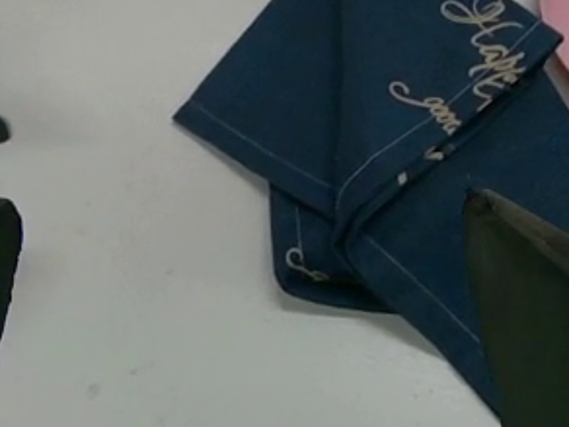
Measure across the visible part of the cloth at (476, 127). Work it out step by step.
Actual size ~ 20.5 cm
Endpoints: (338, 304), (552, 31)
Size in the image = sqrt((552 - 338)**2 + (304 - 31)**2) = 347 px
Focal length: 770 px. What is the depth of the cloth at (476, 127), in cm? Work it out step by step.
Distance = focal length * actual size / size in the image = 770 * 20.5 / 347 = 45.5 cm
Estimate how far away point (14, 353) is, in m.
0.476
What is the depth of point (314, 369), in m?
0.441
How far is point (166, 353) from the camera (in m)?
0.461
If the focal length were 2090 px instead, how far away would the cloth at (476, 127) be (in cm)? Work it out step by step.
Distance = focal length * actual size / size in the image = 2090 * 20.5 / 347 = 123.5 cm
